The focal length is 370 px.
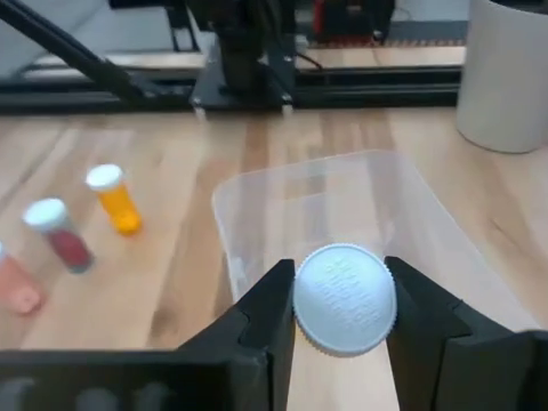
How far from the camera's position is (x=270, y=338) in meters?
0.065

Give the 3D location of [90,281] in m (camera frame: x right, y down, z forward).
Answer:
(-0.146, 0.061, 0.300)

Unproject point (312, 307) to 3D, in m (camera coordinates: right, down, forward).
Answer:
(0.009, 0.024, 0.085)

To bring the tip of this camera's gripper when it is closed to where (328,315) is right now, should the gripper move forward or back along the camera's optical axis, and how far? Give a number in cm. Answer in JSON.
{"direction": "back", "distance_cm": 2.5}

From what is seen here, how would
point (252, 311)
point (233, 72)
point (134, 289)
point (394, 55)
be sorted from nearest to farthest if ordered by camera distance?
point (252, 311) < point (134, 289) < point (233, 72) < point (394, 55)

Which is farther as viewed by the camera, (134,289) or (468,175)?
(468,175)

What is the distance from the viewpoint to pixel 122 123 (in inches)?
18.22

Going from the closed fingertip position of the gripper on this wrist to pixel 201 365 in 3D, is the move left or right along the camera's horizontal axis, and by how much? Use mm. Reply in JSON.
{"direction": "left", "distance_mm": 23}

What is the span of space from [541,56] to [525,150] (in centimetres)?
10.8

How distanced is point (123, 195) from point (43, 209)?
0.057 m

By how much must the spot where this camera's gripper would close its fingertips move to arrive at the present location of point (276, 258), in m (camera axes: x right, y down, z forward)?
(-0.012, 0.025, 0.197)

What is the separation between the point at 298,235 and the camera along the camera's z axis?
0.321 m

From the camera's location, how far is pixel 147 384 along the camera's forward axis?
3.8 centimetres

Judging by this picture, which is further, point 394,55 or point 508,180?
point 394,55

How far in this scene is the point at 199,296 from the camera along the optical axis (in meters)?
0.284

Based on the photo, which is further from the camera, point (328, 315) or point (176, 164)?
point (176, 164)

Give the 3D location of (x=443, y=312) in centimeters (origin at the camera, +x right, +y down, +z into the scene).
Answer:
(3.2, 2.0, 6.8)

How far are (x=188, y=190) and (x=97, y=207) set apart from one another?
8.7 centimetres

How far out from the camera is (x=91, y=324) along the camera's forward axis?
27.3 centimetres

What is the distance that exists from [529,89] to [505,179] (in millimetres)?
86

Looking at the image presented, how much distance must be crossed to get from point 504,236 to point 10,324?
0.396 metres

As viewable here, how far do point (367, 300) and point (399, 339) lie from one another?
0.42 inches

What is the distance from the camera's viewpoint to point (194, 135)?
0.437 m

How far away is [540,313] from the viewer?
10.12 inches

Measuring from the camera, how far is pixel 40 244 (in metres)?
0.331

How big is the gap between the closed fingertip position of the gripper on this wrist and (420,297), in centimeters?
3.7

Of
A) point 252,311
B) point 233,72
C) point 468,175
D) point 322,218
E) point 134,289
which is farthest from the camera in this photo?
point 233,72
